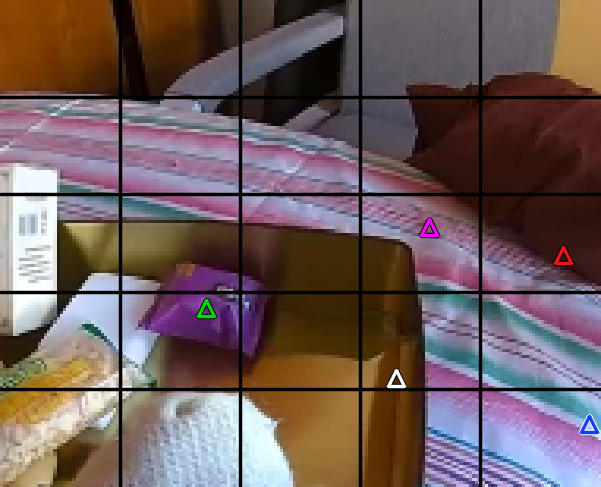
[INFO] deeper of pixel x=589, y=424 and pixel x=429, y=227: Pixel x=429, y=227
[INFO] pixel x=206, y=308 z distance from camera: 27.5 cm
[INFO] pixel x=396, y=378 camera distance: 27.4 cm
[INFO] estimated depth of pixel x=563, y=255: 34.5 cm
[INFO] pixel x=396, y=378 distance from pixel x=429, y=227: 14.5 cm
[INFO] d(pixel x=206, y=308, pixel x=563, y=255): 25.1 cm
